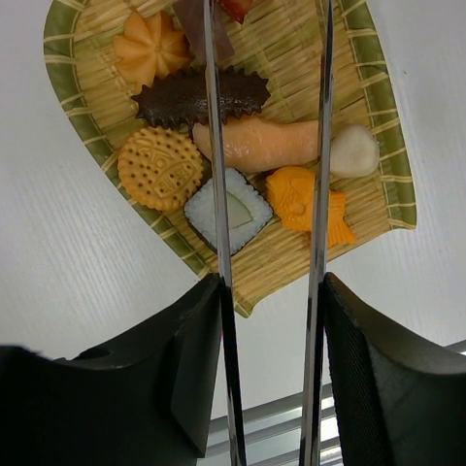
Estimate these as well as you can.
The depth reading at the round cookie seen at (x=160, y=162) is 0.21 metres.
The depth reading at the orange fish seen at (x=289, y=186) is 0.22 metres.
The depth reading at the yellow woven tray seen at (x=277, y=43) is 0.22 metres.
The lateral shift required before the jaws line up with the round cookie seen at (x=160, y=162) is 0.06 metres to the left.
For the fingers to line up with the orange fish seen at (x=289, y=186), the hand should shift 0.01 metres to the right.
